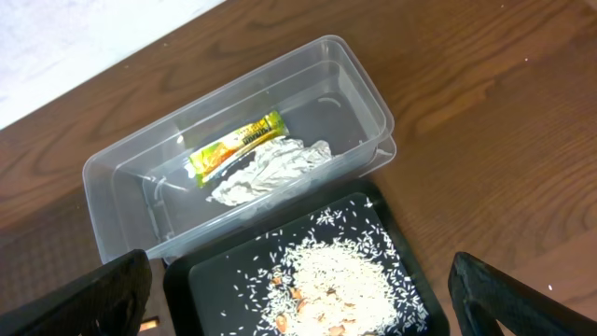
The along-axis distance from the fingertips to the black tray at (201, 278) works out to 21 cm.
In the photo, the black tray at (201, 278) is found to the left of the gripper.
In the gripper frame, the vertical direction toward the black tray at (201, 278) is down.
